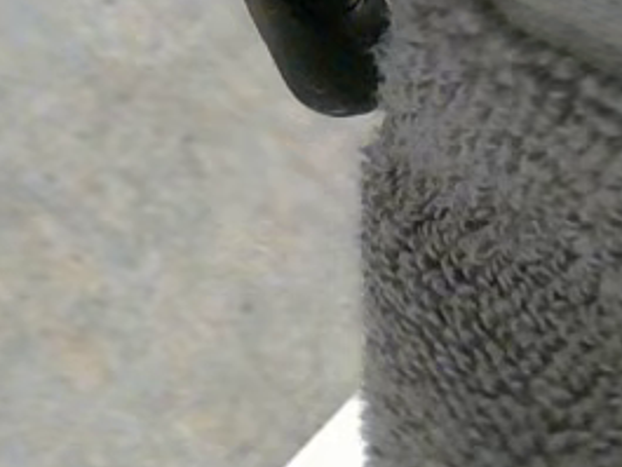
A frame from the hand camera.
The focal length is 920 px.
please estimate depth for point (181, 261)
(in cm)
about 63.4 cm
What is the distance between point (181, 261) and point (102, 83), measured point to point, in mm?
about 131 mm
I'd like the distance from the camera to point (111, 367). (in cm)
about 62.2 cm
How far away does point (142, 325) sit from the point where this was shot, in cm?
about 62.7 cm
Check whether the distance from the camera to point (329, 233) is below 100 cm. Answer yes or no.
yes
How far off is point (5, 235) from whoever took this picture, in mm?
about 605 mm
